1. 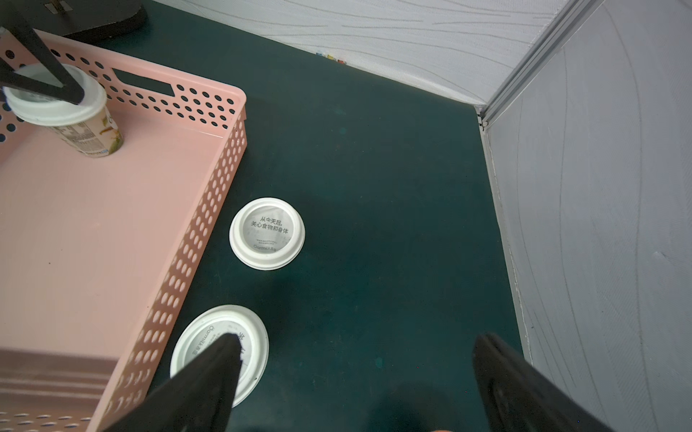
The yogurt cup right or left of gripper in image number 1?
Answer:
left
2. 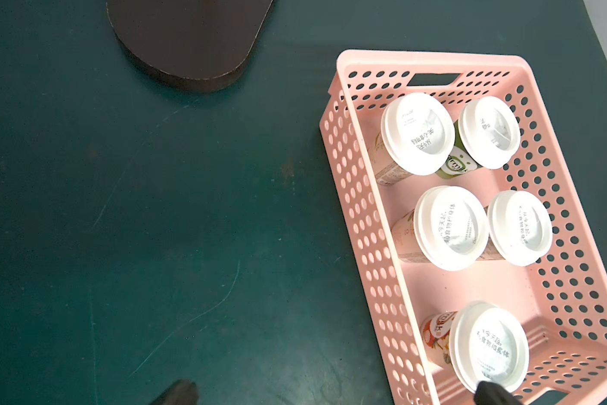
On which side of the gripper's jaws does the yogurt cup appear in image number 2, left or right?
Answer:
right
